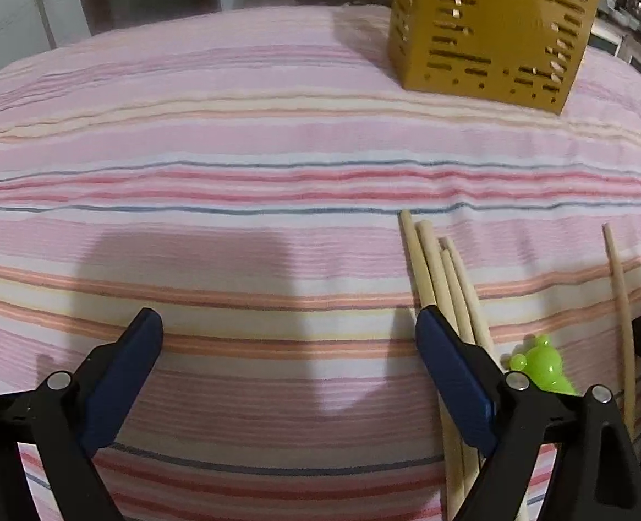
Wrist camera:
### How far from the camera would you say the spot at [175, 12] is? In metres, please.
1.108

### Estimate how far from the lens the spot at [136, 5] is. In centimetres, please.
102.8

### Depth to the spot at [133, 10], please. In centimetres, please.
104.4

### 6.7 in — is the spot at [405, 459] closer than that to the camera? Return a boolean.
true

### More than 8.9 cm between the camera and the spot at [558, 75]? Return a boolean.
true

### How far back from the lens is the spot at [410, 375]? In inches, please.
4.5

